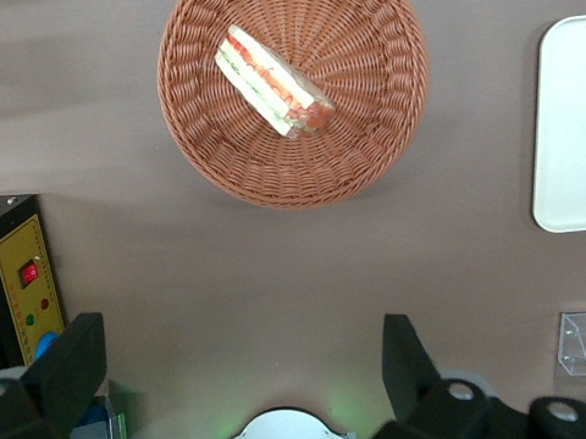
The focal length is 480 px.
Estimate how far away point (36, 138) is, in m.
0.60
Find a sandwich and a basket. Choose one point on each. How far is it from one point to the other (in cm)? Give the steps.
Sandwich: at (272, 82), depth: about 47.2 cm
Basket: at (377, 133), depth: about 55.5 cm
Gap across the image: about 12.9 cm
Depth gap = 55.5 - 47.2 = 8.3 cm
Distance = sqrt(gap across the image^2 + depth gap^2) = sqrt(12.9^2 + 8.3^2) = 15.3 cm
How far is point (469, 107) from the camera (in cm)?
57.4
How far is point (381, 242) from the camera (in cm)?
62.9
